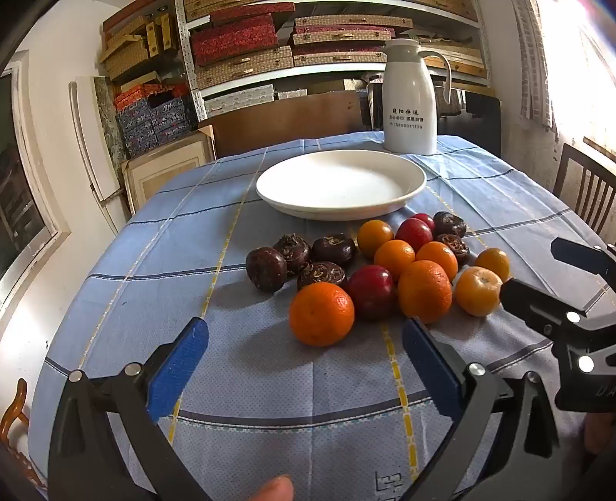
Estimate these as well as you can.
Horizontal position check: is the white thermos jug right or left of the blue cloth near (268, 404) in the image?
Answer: Right.
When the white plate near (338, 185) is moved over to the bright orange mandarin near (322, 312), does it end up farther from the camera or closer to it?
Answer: Closer.
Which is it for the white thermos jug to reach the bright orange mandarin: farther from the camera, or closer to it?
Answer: Closer.
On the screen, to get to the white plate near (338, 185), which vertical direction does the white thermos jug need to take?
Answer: Down.
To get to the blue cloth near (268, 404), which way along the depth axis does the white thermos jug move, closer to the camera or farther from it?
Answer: Closer.
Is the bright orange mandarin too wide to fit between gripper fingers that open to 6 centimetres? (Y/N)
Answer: N.
